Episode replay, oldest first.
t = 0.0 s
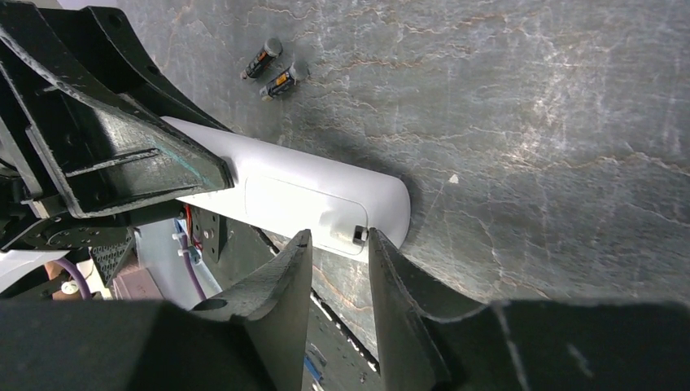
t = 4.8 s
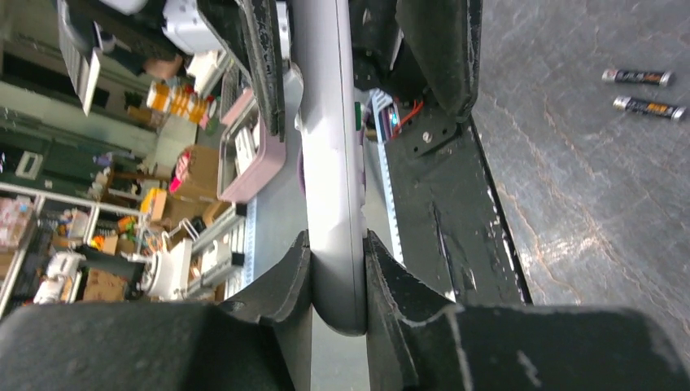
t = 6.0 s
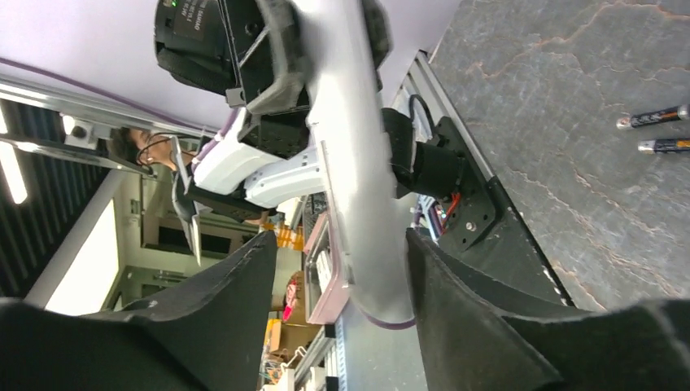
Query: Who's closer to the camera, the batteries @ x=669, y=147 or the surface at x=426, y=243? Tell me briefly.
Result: The surface at x=426, y=243.
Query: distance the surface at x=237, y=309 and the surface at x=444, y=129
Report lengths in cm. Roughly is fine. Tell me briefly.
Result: Somewhere around 45 centimeters.
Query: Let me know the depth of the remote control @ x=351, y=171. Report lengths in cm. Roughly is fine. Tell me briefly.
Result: Roughly 12 centimeters.
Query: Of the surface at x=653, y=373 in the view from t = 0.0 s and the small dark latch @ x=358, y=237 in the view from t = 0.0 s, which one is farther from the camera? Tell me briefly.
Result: The small dark latch @ x=358, y=237 in the view from t = 0.0 s is deeper.
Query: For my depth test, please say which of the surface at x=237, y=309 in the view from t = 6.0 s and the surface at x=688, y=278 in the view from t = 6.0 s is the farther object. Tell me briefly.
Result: The surface at x=688, y=278 in the view from t = 6.0 s is the more distant one.
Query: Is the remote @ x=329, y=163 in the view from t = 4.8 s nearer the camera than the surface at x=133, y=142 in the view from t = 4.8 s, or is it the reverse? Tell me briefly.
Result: The remote @ x=329, y=163 in the view from t = 4.8 s is the nearer one.
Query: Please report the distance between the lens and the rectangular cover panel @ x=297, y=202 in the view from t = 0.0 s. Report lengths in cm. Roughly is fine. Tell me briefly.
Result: About 16 centimeters.
